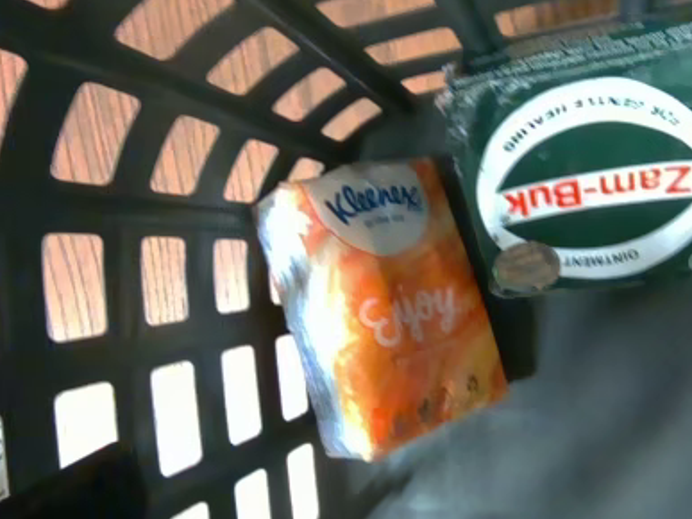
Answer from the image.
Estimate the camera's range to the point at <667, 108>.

12 centimetres.

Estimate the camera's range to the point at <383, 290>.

15 centimetres.

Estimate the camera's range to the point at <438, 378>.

15 centimetres.

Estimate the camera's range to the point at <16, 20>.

10 centimetres.

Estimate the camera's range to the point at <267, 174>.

16 centimetres.

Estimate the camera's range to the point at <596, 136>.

13 centimetres.

